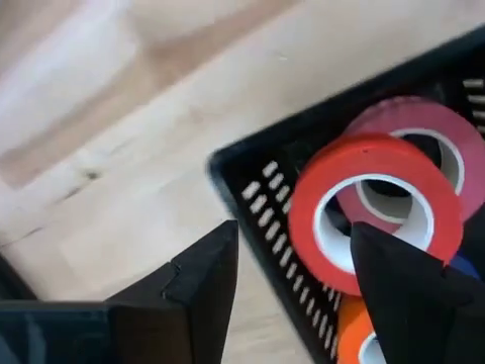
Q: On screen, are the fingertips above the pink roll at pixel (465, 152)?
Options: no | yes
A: no
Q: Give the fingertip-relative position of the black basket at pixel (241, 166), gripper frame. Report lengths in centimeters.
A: 1.9 centimetres to the left, 1.9 centimetres up, 2.4 centimetres forward
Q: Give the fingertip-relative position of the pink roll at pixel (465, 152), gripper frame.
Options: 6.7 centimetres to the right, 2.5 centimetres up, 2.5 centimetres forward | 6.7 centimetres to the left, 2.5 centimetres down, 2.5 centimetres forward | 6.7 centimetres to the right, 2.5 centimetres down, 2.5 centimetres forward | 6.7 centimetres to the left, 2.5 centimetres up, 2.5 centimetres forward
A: 6.7 centimetres to the right, 2.5 centimetres up, 2.5 centimetres forward
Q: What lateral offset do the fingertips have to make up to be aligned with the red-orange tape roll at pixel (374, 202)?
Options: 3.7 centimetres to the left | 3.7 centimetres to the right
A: 3.7 centimetres to the right
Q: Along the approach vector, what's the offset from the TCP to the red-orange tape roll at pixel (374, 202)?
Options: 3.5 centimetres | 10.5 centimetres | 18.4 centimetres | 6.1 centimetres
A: 3.5 centimetres
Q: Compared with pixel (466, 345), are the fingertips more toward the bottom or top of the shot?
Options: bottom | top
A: top
